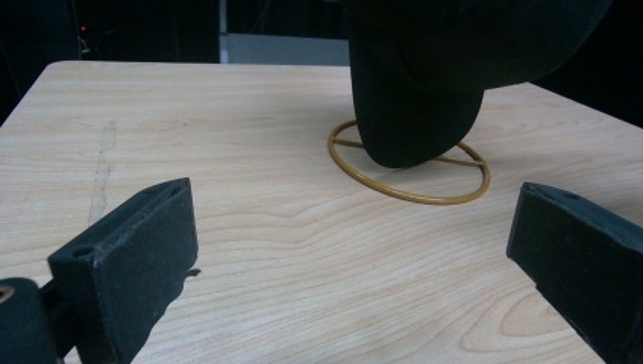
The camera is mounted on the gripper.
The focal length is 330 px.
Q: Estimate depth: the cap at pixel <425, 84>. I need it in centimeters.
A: 23.9 centimeters
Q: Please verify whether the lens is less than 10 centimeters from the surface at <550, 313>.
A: No
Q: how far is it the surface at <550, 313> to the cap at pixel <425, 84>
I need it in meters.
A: 0.167 meters
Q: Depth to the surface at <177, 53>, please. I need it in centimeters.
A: 165.7 centimeters
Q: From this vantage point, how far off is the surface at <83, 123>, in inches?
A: 11.9 inches
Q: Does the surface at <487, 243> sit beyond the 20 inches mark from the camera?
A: No
